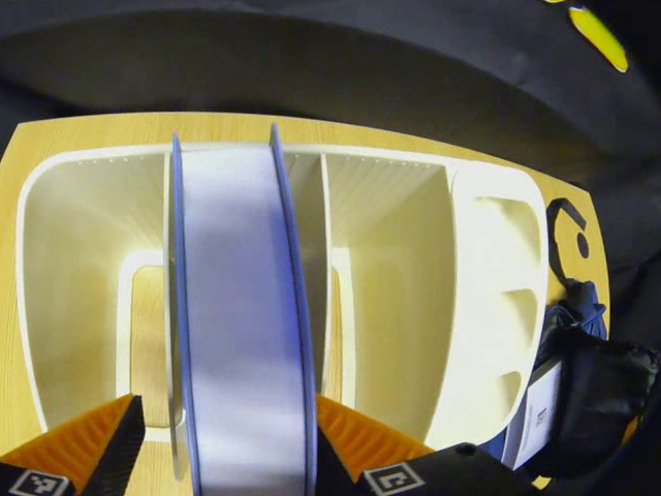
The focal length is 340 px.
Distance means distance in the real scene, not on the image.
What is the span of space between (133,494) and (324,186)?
1.210 feet

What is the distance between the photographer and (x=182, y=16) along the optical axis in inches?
8.10

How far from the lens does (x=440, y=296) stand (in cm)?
19.7

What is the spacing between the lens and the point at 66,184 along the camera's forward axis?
0.427 ft

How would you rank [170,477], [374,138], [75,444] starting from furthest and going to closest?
1. [374,138]
2. [170,477]
3. [75,444]

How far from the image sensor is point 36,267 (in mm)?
119

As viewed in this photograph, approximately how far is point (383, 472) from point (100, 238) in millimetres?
236

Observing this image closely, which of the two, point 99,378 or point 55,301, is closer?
point 55,301

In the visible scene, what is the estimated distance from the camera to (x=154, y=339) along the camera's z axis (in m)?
0.252

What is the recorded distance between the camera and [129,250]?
247mm

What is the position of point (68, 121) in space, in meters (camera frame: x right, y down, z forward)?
(-0.317, -0.199, 0.294)

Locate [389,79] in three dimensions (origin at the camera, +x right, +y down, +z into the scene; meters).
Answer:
(0.084, -0.210, 0.323)

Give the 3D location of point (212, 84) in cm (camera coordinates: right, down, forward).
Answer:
(-11.6, -21.3, 31.1)

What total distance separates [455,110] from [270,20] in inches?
10.11

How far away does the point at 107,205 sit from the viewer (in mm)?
170

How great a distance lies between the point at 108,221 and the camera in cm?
19.1

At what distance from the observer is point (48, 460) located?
50 millimetres

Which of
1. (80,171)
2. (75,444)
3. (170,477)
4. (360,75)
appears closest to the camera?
(75,444)

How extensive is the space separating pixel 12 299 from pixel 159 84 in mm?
322

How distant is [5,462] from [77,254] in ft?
0.540

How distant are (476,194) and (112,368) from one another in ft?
1.038

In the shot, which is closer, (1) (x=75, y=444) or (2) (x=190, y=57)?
(1) (x=75, y=444)

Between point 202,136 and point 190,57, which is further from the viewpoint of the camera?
point 202,136
